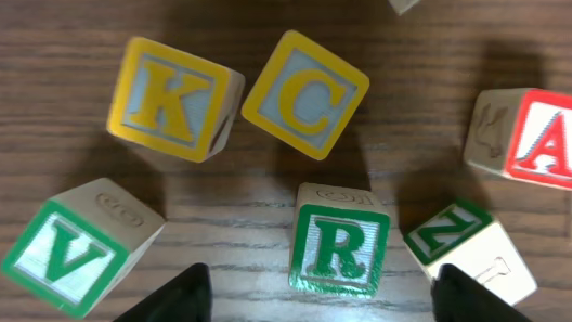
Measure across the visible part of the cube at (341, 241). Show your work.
Physical size: about 3.0 cm
Endpoints: (294, 235), (385, 247)
Apparent size = sqrt((385 - 294)^2 + (247 - 235)^2) = 92 px
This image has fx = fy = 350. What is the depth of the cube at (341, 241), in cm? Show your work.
Depth = focal length * physical size / apparent size = 350 * 3.0 / 92 = 11.4 cm
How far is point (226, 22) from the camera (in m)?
0.13
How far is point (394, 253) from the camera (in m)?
0.15
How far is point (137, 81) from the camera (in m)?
0.10
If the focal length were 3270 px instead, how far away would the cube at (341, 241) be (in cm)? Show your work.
Depth = focal length * physical size / apparent size = 3270 * 3.0 / 92 = 106.6 cm
